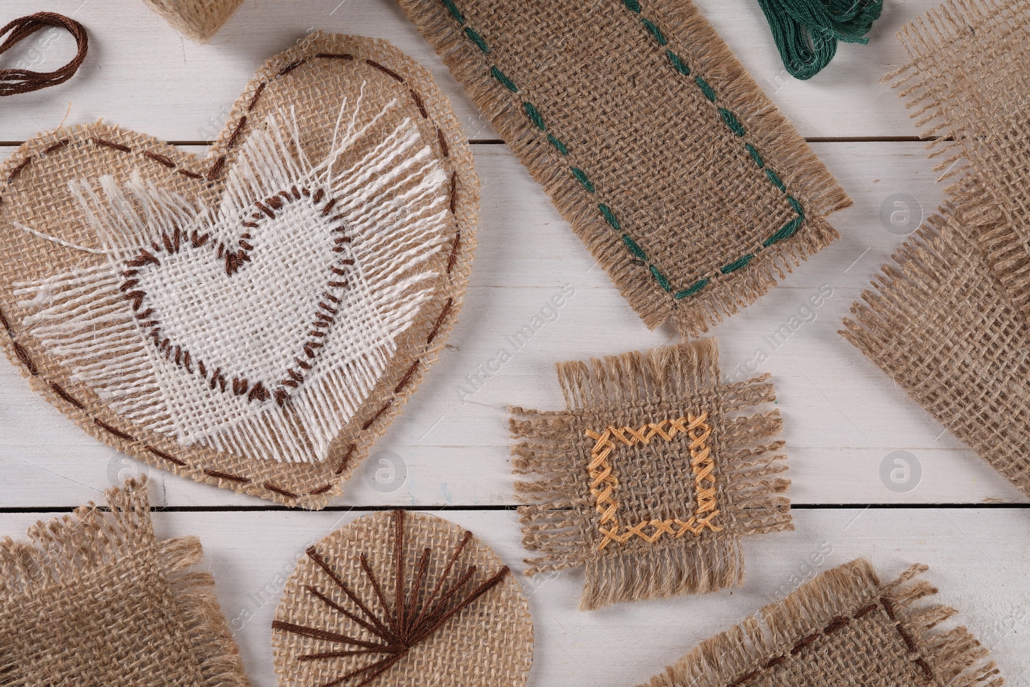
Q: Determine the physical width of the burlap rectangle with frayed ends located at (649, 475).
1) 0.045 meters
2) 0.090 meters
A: 2
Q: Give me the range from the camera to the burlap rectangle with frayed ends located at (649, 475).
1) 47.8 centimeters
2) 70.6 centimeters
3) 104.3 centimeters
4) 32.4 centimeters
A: 4
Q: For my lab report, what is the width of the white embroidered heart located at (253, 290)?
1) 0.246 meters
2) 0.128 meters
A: 2
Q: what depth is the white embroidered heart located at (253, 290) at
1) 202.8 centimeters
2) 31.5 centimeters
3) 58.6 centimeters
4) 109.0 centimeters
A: 2
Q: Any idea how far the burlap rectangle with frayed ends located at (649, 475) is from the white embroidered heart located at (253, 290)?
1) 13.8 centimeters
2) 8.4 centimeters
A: 1
